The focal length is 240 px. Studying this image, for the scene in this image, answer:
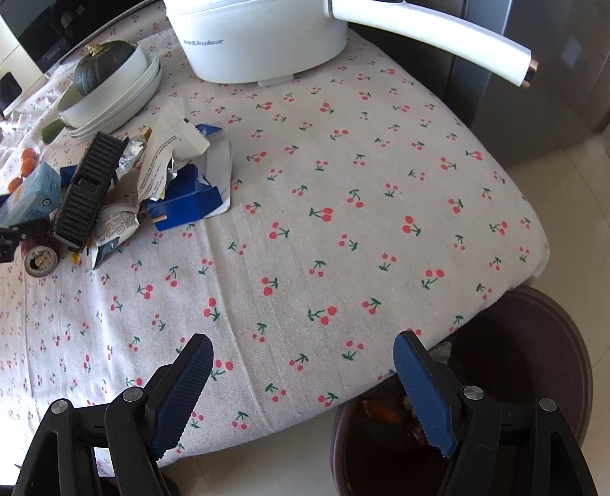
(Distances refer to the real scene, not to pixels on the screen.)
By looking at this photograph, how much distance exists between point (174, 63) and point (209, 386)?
46.8 centimetres

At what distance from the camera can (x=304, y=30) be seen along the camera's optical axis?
0.209m

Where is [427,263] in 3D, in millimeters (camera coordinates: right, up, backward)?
(82, -6, -166)

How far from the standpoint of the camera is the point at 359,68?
0.251 m

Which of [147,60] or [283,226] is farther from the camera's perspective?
[147,60]

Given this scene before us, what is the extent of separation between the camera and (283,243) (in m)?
0.183

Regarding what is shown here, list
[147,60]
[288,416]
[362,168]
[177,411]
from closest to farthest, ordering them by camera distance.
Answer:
[177,411]
[288,416]
[362,168]
[147,60]

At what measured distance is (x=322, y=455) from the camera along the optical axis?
40.0 centimetres

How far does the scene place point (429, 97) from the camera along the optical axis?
22.4 cm

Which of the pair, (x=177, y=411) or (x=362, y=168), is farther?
(x=362, y=168)

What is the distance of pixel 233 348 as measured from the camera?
15.9 cm

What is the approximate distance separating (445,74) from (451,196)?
266 mm

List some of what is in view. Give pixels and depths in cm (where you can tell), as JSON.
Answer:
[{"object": "can", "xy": [40, 257]}, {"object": "carton", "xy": [33, 194]}, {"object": "dark brown bin", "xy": [534, 343]}, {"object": "flattened blue box", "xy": [187, 204], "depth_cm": 18.5}]

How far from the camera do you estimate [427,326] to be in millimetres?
152

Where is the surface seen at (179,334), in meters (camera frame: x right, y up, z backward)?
(-0.086, -0.055, -0.166)

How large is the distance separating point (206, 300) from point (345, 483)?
173 millimetres

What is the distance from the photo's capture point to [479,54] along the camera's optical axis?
0.147m

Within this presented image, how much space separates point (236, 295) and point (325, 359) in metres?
0.071
